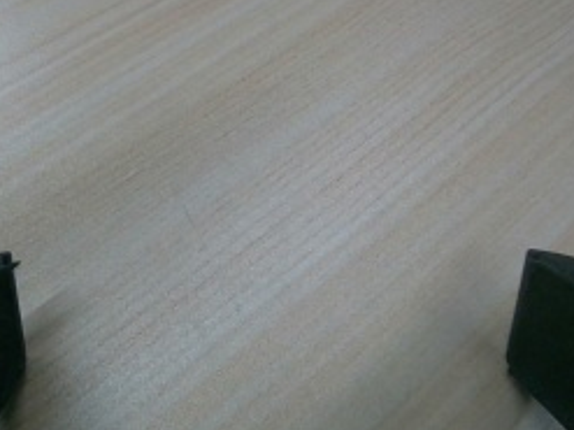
(1) Find the distance between the spot at (570, 368) and the camera. Answer in metres.
Solution: The camera is 0.077 m from the spot at (570, 368).
(2) What's the depth of the spot at (405, 191) in this frame, in metres?
Solution: Roughly 0.124 m.
(3) The spot at (447, 228) — depth, in metres?
Solution: That's 0.120 m.
(4) Find the distance between the spot at (570, 368) and the spot at (447, 228). Answer in metres.
Solution: 0.048 m or so.
(5) Tell me the distance from the viewpoint to the spot at (431, 398). Answer in metres.
Solution: It's 0.101 m away.
(6) How far is it from the spot at (405, 191) over to the spot at (431, 398), in metres?
Solution: 0.048 m
(7) What's the z-distance of the spot at (24, 405) from the camera, in metres?
Solution: Somewhere near 0.090 m.
